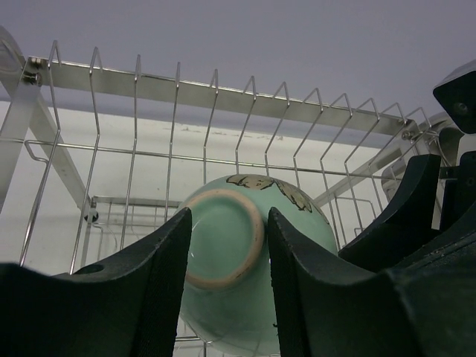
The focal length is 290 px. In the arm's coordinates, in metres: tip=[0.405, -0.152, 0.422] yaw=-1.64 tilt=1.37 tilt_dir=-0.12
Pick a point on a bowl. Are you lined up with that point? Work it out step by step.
Bowl: pixel (224, 246)
Where the gripper would land if lowered vertically: (226, 228)
Gap right in the image ≈ 0.000 m
Gap up in the image ≈ -0.009 m
Image right, in the arm's axes = (cos(yaw), sin(yaw)) = (cos(-1.64), sin(-1.64)) = (-0.069, -0.998)
Image up, in the arm's axes = (-sin(yaw), cos(yaw)) = (0.998, -0.069)
Move = gap right × image right + gap up × image up = 0.000 × (-0.069, -0.998) + (-0.009) × (0.998, -0.069) = (-0.009, 0.001) m
Goal = tip + move = (0.405, -0.152) + (-0.009, 0.001) = (0.396, -0.151) m
Length of the move = √((-0.009)² + 0.001²) = 0.009 m
Lined up (within 0.02 m)? 0.009 < 0.02, so yes
